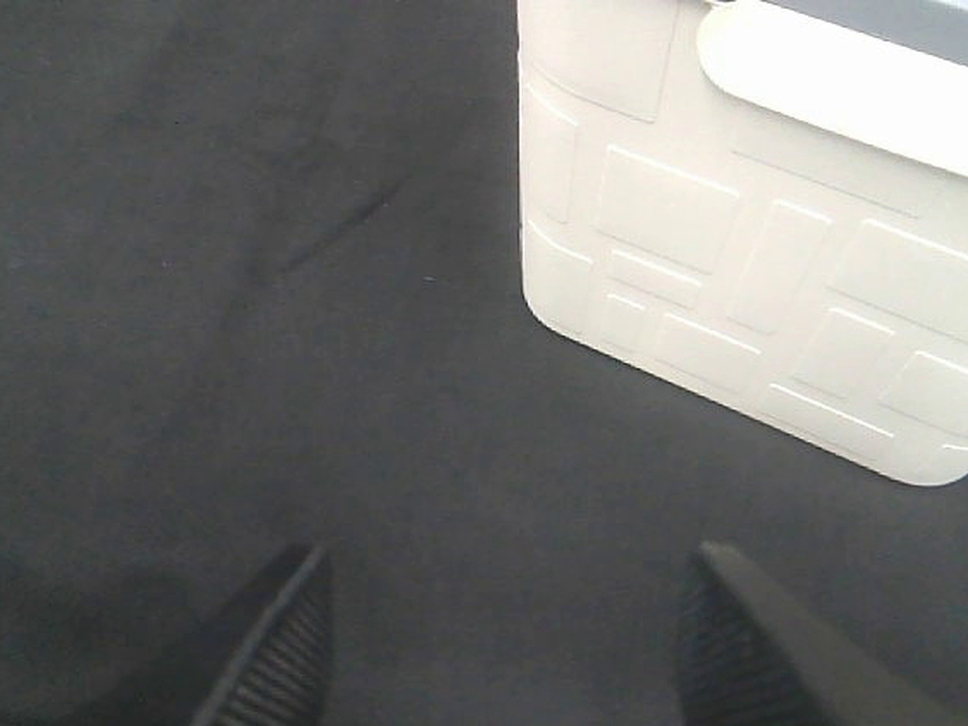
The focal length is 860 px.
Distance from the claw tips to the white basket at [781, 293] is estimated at 209 mm.
